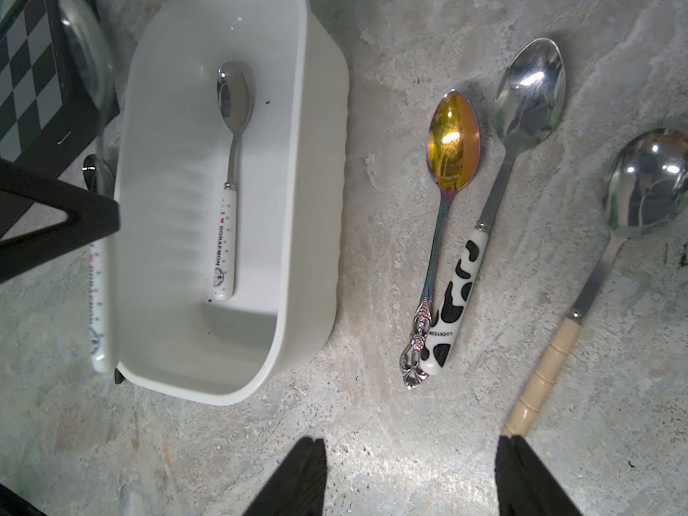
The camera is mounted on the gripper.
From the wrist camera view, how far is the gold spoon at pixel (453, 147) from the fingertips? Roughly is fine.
15 centimeters.
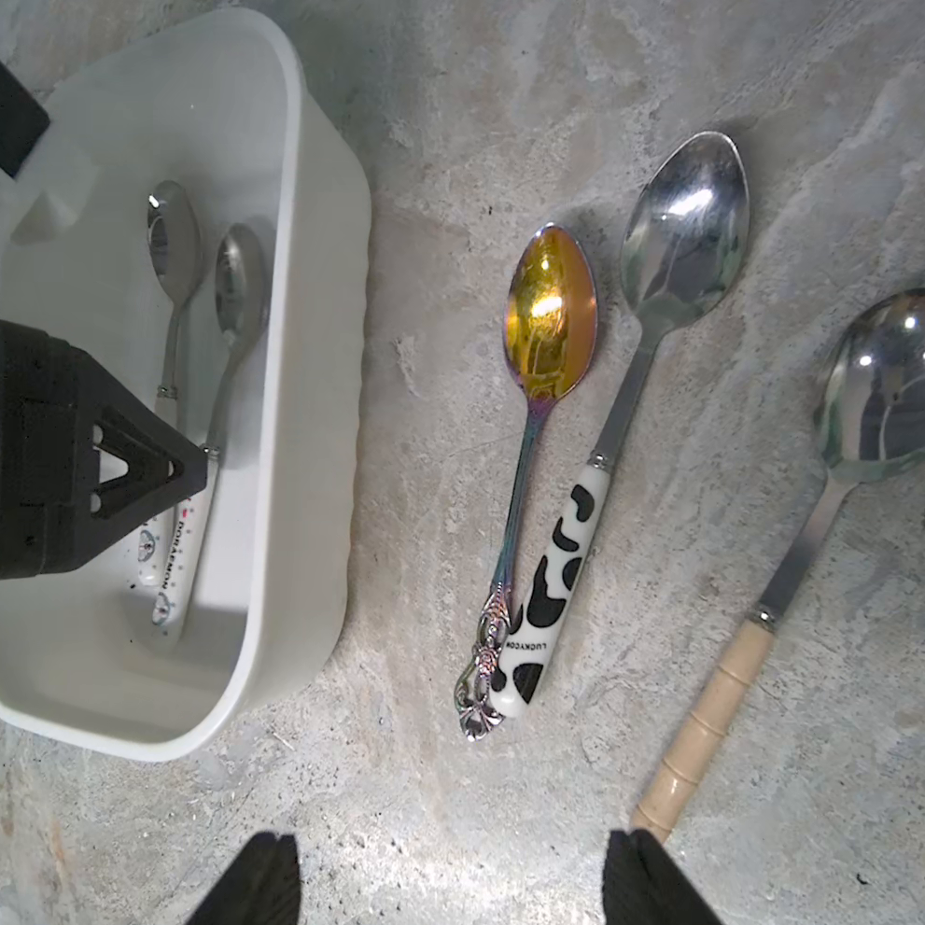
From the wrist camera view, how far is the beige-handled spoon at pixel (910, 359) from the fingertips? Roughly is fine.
16 centimeters.
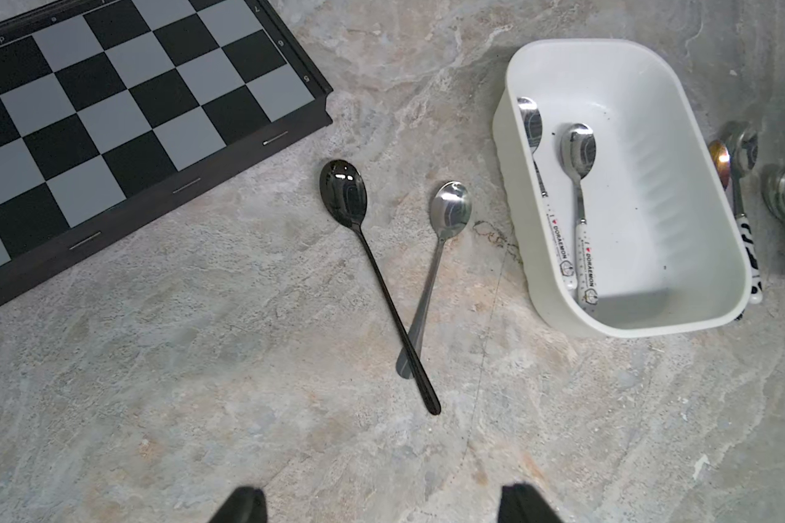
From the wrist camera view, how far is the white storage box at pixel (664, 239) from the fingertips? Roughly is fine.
39 centimeters.
